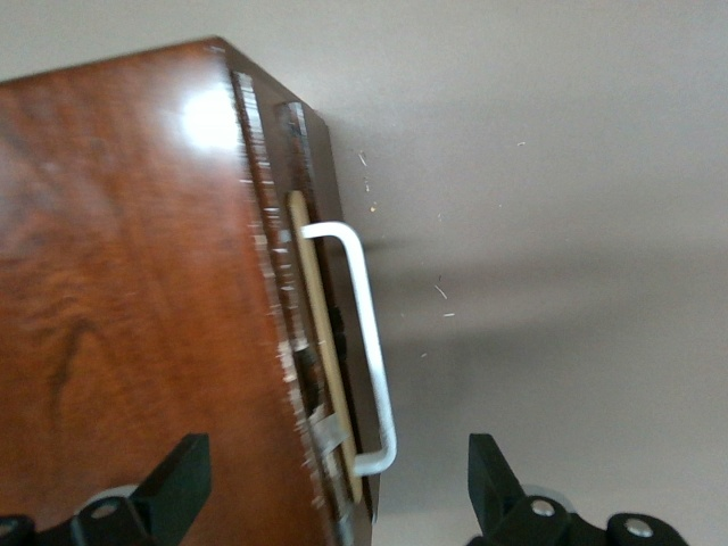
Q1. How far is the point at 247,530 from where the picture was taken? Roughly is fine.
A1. 24 centimeters

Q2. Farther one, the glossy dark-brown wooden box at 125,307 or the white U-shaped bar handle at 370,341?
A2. the white U-shaped bar handle

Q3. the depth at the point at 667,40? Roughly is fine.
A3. 36 centimeters

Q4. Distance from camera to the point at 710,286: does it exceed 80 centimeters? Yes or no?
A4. no

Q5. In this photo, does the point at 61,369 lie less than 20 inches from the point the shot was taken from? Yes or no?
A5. yes

